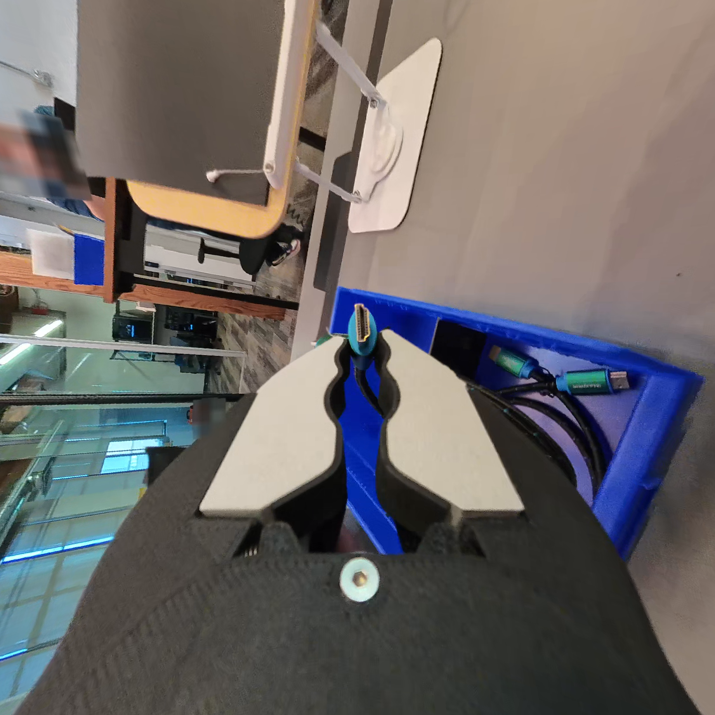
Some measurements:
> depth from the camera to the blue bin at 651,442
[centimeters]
Depth: 15.9cm.
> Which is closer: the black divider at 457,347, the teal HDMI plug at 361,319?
The teal HDMI plug is the nearer one.
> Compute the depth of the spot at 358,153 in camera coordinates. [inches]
Roughly 21.7in.
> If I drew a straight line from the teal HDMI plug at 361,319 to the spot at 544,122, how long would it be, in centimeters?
Estimated: 29.2cm.
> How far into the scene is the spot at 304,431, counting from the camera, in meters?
0.080m from the camera.
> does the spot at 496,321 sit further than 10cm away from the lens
yes
